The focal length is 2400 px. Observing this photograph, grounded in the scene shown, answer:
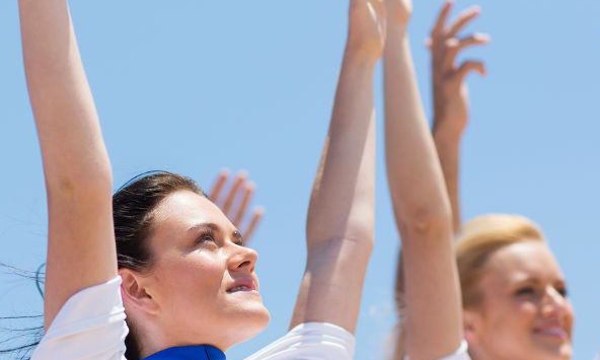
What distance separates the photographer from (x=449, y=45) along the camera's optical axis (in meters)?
9.14

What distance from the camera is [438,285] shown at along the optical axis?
7386 millimetres

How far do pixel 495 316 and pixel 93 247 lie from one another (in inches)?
167

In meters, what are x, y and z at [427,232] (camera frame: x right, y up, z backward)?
(0.39, -0.16, -7.40)

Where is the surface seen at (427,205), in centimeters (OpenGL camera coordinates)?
(39, -8, -741)

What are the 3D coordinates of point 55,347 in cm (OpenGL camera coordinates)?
(-47, -32, -456)

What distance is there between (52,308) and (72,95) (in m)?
0.42

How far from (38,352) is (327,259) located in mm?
1946

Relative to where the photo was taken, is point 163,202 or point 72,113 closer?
point 72,113

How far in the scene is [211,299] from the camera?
17.9 ft

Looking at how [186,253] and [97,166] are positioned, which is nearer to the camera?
[97,166]

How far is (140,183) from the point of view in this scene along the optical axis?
6060 millimetres

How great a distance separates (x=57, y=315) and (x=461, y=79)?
183 inches

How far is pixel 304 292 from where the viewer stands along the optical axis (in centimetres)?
646

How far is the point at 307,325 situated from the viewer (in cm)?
627

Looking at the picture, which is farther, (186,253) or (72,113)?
(186,253)

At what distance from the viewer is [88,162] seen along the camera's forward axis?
15.4 ft

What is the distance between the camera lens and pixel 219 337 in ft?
18.0

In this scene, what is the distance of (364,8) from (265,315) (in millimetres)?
1971

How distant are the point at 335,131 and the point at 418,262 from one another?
0.73 meters

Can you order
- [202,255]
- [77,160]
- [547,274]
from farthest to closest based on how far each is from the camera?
[547,274] → [202,255] → [77,160]

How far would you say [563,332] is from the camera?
8662 mm

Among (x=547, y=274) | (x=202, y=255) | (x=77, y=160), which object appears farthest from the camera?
(x=547, y=274)
